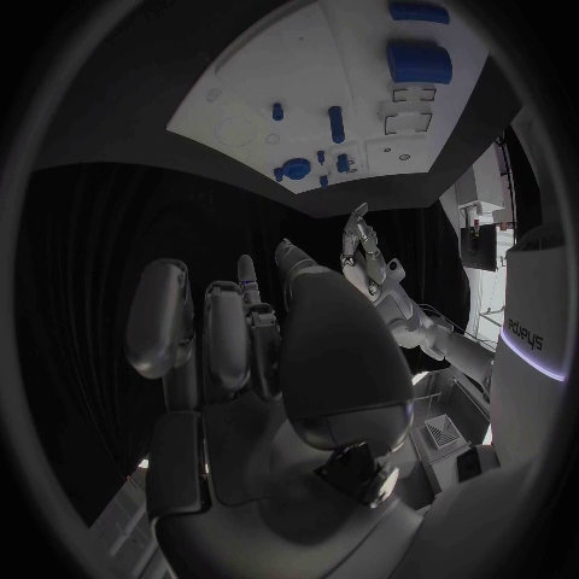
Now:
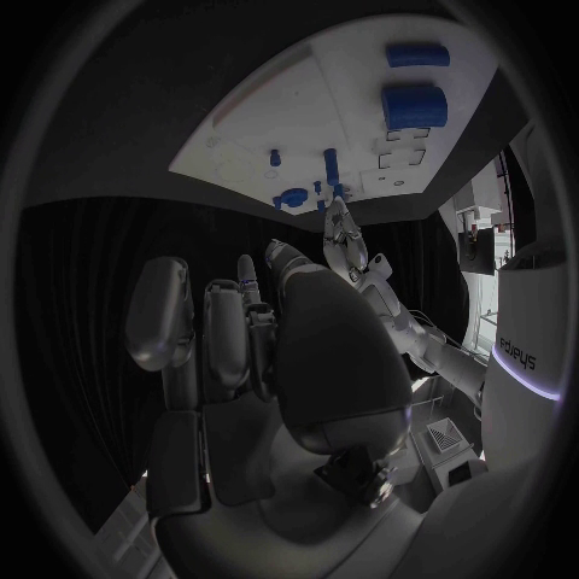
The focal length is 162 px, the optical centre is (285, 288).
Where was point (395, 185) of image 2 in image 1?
[400, 159]
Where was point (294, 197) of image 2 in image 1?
[296, 168]
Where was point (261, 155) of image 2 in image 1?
[263, 110]
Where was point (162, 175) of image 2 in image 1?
[160, 136]
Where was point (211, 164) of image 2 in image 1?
[211, 123]
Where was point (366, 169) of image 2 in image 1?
[371, 138]
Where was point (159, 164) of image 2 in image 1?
[158, 122]
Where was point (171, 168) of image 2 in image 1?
[170, 127]
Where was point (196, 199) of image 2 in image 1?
[194, 168]
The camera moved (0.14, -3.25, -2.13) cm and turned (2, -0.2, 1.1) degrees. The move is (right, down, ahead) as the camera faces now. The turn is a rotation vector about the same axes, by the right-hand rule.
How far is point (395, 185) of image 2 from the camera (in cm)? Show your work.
In image 1: (400, 159)
Lens distortion: too large to triangulate
Depth ≈ 27.2 cm
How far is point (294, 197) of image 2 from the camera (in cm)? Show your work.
In image 1: (296, 168)
Lens distortion: too large to triangulate
Depth ≈ 33.0 cm
